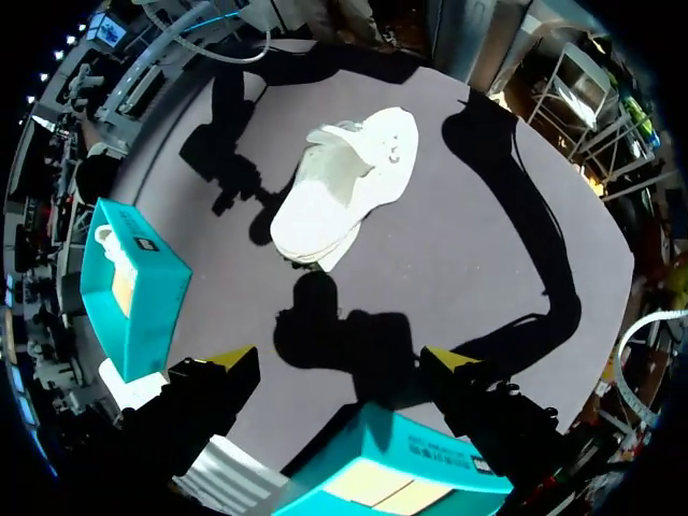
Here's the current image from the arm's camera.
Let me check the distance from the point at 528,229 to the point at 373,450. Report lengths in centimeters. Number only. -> 41.9
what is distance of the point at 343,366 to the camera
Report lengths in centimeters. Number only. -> 33.8
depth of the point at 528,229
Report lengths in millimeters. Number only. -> 298
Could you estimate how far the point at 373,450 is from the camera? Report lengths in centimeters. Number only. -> 20.7
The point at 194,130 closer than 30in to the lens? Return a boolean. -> true
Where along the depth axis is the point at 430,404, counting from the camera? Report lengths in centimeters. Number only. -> 31.2
